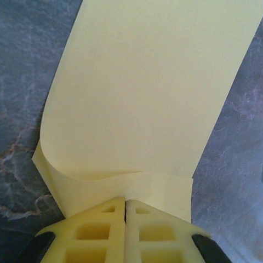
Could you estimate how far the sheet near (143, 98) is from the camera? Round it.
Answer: 3 in
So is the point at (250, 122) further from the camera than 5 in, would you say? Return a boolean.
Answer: True
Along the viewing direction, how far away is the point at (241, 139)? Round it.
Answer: 7 in
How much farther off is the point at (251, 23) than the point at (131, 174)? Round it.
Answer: 2 in
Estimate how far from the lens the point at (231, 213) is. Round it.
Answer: 9 in
